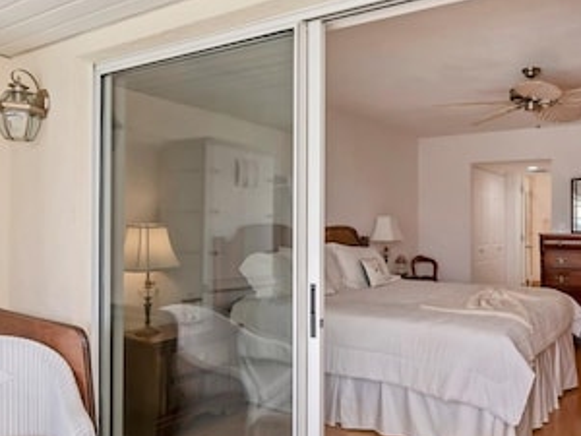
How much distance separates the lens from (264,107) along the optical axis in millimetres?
2068

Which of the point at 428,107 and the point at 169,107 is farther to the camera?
the point at 428,107

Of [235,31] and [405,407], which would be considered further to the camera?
[405,407]

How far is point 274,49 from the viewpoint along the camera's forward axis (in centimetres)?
204

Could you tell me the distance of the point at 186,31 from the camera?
2234 mm

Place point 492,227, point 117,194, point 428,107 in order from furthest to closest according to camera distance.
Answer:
point 492,227, point 428,107, point 117,194

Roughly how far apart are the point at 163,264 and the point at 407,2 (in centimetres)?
151

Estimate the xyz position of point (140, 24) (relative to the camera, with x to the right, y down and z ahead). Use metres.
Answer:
(-0.62, -0.83, 2.40)

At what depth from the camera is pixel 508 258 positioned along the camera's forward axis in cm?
739

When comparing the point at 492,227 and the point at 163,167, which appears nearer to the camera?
the point at 163,167

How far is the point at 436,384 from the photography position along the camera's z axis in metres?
2.85

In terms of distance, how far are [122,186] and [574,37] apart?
2.77 m

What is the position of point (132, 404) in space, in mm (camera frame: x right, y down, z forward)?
(-742, 914, 2552)

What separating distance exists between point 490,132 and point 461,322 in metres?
3.84

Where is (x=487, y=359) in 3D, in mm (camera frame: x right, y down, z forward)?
(1127, 808, 2687)

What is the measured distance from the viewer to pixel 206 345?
7.42 feet

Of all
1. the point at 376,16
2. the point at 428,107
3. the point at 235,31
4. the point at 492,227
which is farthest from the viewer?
the point at 492,227

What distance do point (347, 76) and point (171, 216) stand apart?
89.3 inches

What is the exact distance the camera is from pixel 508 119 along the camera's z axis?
17.6 feet

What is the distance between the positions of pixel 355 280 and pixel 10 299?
2.45 metres

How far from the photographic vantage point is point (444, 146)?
258 inches

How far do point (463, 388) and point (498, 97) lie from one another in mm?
2832

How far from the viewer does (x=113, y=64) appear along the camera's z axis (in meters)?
2.64
